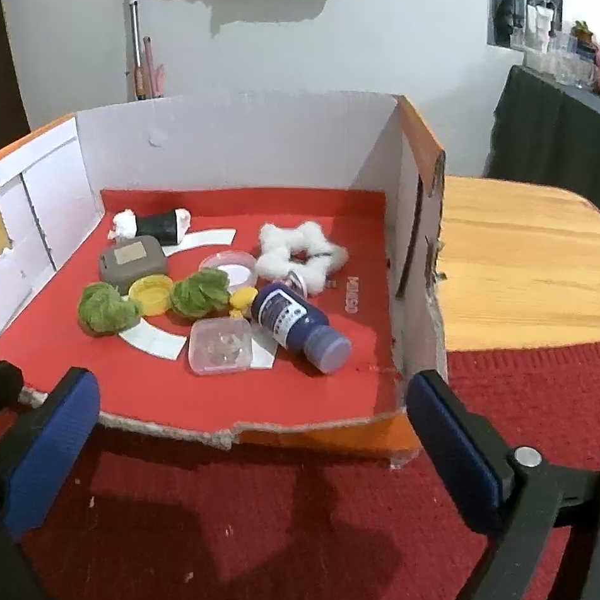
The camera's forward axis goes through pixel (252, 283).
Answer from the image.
[request] Express the location of the blue bottle relative to the camera as a 3D vector in cm, with the axes being x right, y down, z forward.
[reply] (2.3, 3.1, 19.1)
